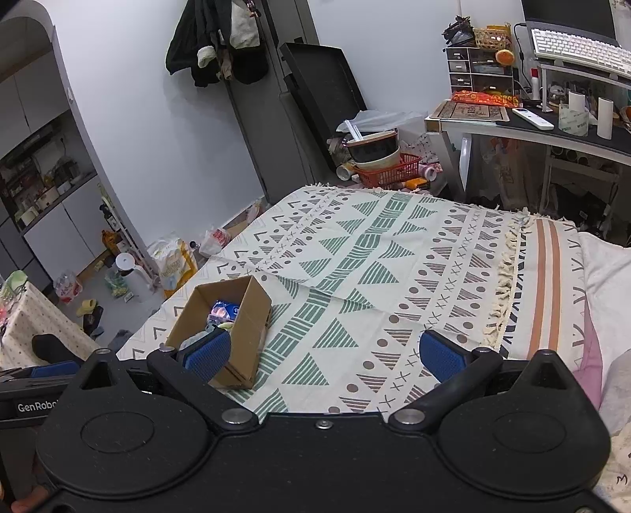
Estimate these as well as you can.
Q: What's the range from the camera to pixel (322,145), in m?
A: 1.016 m.
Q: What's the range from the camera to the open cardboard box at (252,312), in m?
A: 0.503 m.
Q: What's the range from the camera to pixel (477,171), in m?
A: 1.008 m.
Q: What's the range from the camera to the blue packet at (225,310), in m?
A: 0.561 m.
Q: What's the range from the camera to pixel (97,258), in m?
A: 2.057 m.
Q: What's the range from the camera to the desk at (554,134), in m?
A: 0.445 m.
